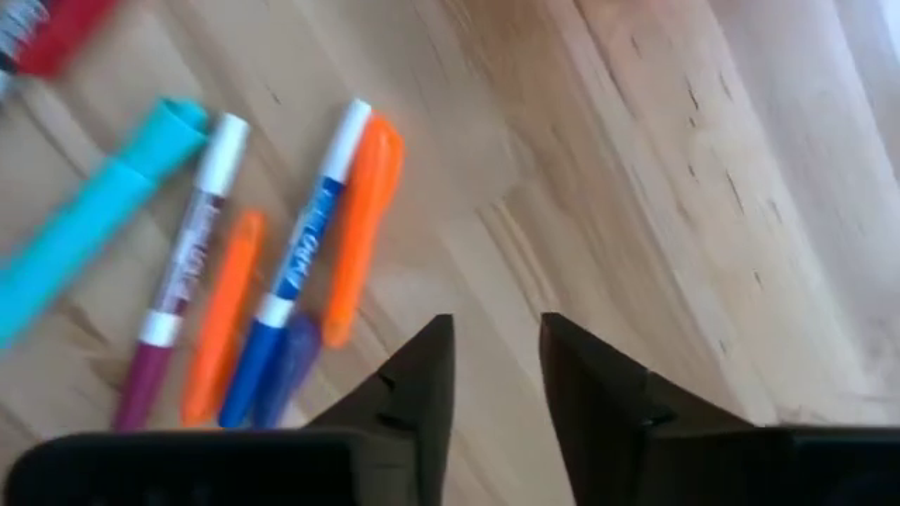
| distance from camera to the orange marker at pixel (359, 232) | 0.169 meters |
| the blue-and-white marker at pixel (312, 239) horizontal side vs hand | left |
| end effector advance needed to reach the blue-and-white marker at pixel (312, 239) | 0.064 meters |
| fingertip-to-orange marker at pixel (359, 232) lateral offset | left: 0.047 meters |
